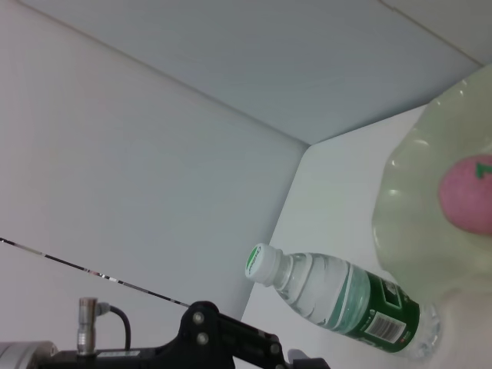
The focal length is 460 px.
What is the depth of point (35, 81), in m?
0.74
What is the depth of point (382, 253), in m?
0.44
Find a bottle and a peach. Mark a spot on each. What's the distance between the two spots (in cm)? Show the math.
Bottle: pixel (338, 298), depth ≈ 38.0 cm
Peach: pixel (467, 193), depth ≈ 37.4 cm
Difference in the image plane ≈ 13.2 cm
Depth difference = 38.0 - 37.4 = 0.6 cm
Total distance = √(difference in the image plane² + depth difference²) = √(13.2² + 0.6²) = 13.2 cm
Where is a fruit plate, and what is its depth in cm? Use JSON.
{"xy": [411, 216], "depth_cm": 46.2}
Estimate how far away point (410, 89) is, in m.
0.58
